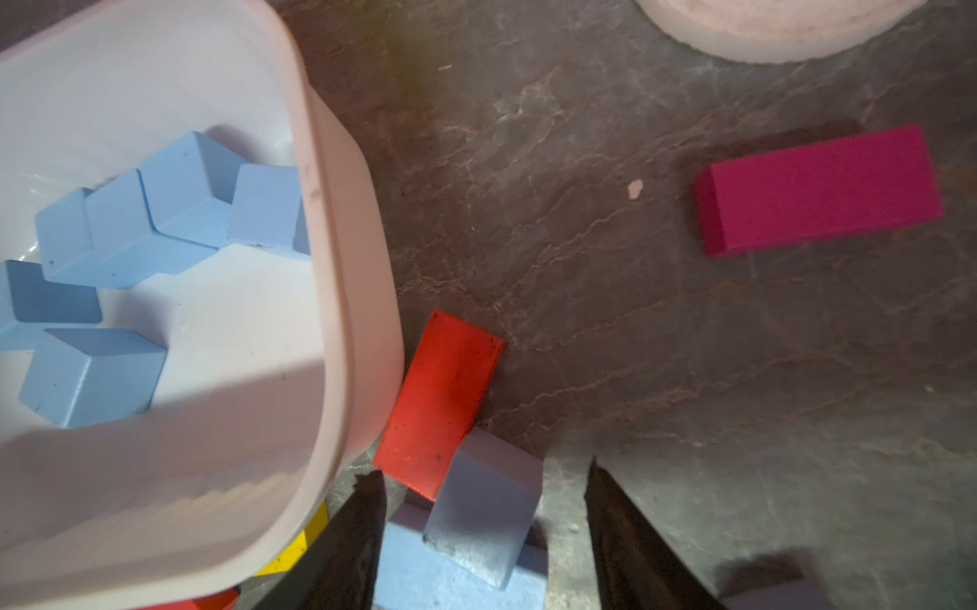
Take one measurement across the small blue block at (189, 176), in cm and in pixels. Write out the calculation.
Actual span ≈ 4.1 cm
Edges: (176, 236), (200, 134)
Span in pixels = √((200 − 176)² + (236 − 134)²) = 105 px
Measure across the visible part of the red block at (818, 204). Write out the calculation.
Actual span ≈ 2.9 cm
Edges: (808, 145), (825, 239)
Span in pixels = √((825 − 808)² + (239 − 145)²) = 96 px
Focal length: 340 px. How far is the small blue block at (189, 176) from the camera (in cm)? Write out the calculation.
Depth = focal length × actual span ÷ span in pixels = 340 × 4.1 ÷ 105 = 13.3 cm
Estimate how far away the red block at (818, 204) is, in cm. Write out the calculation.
Depth = focal length × actual span ÷ span in pixels = 340 × 2.9 ÷ 96 = 10.3 cm
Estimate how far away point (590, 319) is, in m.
0.134
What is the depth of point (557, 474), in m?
0.131
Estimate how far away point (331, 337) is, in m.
0.081
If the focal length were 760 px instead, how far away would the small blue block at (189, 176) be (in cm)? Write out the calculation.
Depth = focal length × actual span ÷ span in pixels = 760 × 4.1 ÷ 105 = 29.7 cm
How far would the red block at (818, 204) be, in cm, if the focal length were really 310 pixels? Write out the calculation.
Depth = focal length × actual span ÷ span in pixels = 310 × 2.9 ÷ 96 = 9.4 cm
